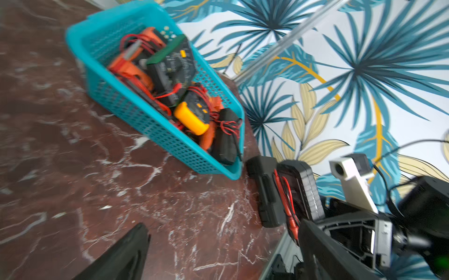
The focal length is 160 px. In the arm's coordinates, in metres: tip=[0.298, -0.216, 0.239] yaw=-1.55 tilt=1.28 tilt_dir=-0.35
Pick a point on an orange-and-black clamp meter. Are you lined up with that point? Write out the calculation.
Orange-and-black clamp meter: at (192, 113)
Going straight down, the gripper lands at: (94, 247)
Error right in the picture ≈ 0.045 m
Error up in the picture ≈ 0.199 m
Picture right, in the arm's axes = (cos(yaw), sin(yaw)) = (cos(-1.55), sin(-1.55)) = (0.021, -1.000)
Picture up, in the arm's axes = (-sin(yaw), cos(yaw)) = (1.000, 0.021)
Move = error right · picture right + error up · picture up = 0.045 · (0.021, -1.000) + 0.199 · (1.000, 0.021) = (0.200, -0.041) m
Goal = tip + move = (0.298, -0.216) + (0.200, -0.041) = (0.498, -0.257) m
Distance to move = √(0.200² + (-0.041)²) = 0.204 m
Lined up (within 0.02 m)? 0.204 ≥ 0.02, so no
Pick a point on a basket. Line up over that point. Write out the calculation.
Basket: at (94, 36)
Going straight down, the gripper lands at: (94, 247)
Error right in the picture ≈ -0.123 m
Error up in the picture ≈ 0.226 m
Picture right, in the arm's axes = (cos(yaw), sin(yaw)) = (cos(-1.55), sin(-1.55)) = (0.021, -1.000)
Picture up, in the arm's axes = (-sin(yaw), cos(yaw)) = (1.000, 0.021)
Move = error right · picture right + error up · picture up = -0.123 · (0.021, -1.000) + 0.226 · (1.000, 0.021) = (0.223, 0.128) m
Goal = tip + move = (0.298, -0.216) + (0.223, 0.128) = (0.521, -0.088) m
Distance to move = √(0.223² + 0.128²) = 0.257 m
Already lined up (within 0.02 m)? 0.257 ≥ 0.02, so no
